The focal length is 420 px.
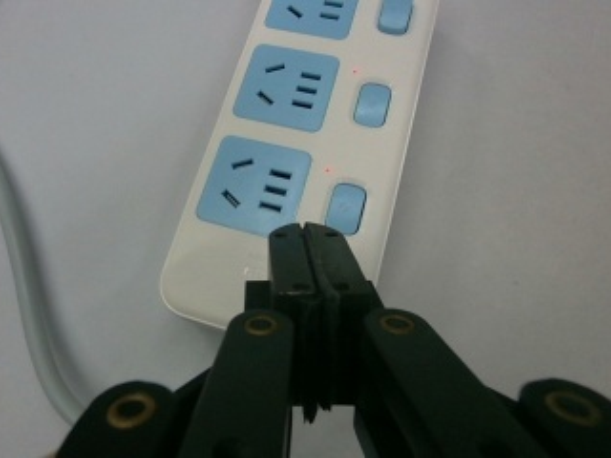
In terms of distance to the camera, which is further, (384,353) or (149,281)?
(149,281)

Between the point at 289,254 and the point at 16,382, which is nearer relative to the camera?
the point at 289,254

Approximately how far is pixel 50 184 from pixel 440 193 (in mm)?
171

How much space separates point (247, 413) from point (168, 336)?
0.116 meters

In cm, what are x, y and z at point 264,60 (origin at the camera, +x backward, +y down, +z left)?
(-16.1, -6.6, 1.6)

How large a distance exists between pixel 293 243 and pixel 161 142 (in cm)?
11.1

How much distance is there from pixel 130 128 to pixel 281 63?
78mm

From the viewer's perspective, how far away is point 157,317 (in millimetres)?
161

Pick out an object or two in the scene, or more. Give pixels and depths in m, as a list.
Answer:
- strip [294, 163]: 0.148 m

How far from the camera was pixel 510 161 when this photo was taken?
18.0cm

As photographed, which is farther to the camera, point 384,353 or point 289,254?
point 289,254

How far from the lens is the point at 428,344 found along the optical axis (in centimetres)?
6.9

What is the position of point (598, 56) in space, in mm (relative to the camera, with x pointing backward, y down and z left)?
(-196, -77, -130)

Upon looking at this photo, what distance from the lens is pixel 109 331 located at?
6.25 inches

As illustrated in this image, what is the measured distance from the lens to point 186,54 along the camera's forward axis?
0.649 ft

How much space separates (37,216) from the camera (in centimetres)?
17.3

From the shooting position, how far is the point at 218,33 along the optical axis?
7.93 inches

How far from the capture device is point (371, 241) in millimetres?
141
